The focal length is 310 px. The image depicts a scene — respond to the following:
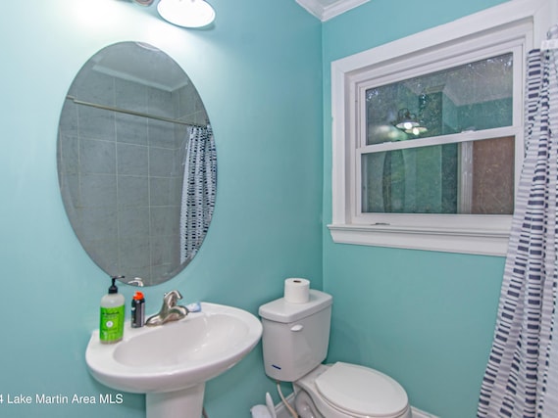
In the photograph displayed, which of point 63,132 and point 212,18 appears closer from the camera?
point 63,132

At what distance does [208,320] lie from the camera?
123cm

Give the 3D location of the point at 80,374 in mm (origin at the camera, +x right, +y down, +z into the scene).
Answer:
(-634, 530, 1006)

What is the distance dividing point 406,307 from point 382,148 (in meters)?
0.88

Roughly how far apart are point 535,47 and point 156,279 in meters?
1.74

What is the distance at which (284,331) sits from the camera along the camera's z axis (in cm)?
144

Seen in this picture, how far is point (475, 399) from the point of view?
4.69 ft

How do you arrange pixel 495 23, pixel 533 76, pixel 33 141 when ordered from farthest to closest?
pixel 495 23, pixel 533 76, pixel 33 141

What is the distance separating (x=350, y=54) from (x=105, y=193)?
59.1 inches

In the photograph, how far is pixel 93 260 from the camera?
1.03 m

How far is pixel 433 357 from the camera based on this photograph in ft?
5.08

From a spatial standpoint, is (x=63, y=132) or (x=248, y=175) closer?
(x=63, y=132)

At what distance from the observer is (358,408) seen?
48.7 inches

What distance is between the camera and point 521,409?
40.0 inches

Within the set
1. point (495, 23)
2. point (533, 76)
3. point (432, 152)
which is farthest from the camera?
point (432, 152)

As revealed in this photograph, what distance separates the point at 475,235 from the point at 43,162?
1665 mm

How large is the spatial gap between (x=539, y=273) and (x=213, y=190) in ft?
4.04

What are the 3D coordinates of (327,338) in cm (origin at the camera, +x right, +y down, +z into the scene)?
(26, 69, 166)

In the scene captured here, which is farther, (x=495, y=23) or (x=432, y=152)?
(x=432, y=152)

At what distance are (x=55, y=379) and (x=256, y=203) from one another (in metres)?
0.99

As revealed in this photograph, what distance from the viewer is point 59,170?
961mm

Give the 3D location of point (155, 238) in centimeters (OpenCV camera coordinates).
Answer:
(-47, 11, 121)

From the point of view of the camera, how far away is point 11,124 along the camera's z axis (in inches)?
34.6
